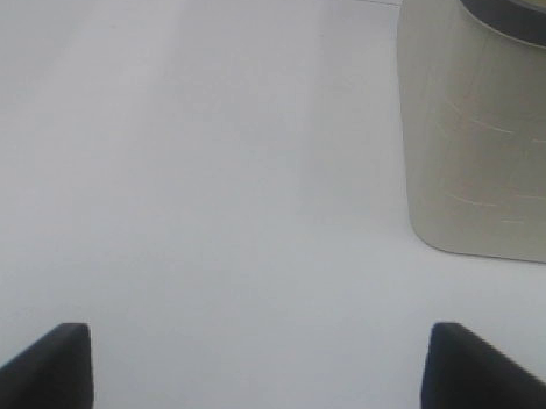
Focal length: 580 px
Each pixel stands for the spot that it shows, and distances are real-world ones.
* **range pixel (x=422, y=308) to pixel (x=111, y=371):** 201 mm
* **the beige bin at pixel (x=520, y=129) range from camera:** 317 mm
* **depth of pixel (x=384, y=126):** 486 mm
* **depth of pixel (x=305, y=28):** 563 mm
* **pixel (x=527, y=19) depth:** 271 mm
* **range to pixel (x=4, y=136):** 453 mm
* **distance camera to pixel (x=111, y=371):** 345 mm
